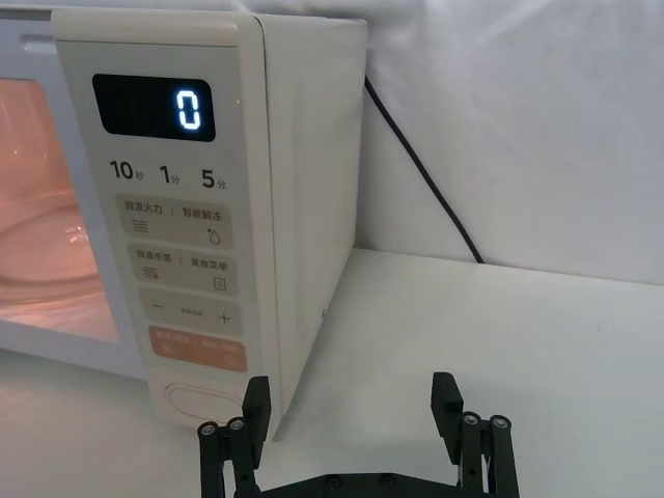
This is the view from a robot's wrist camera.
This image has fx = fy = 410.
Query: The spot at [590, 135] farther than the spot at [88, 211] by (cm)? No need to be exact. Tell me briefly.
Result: 19 centimeters farther.
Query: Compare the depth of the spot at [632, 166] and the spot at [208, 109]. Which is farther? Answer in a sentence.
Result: My answer is the spot at [632, 166].
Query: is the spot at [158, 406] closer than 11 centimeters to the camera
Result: no
